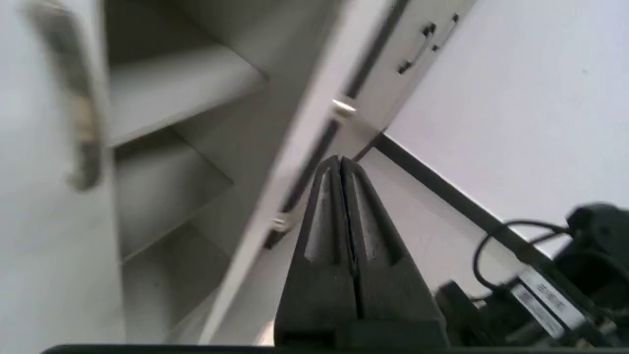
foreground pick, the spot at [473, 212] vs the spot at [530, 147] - The spot at [530, 147]
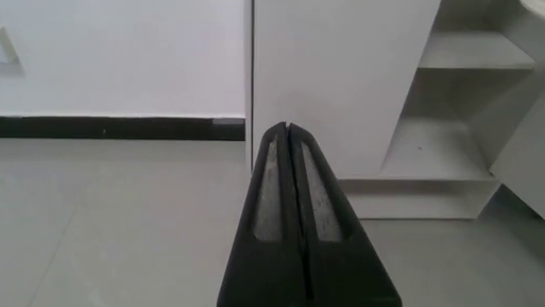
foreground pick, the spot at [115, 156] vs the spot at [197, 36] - The spot at [197, 36]
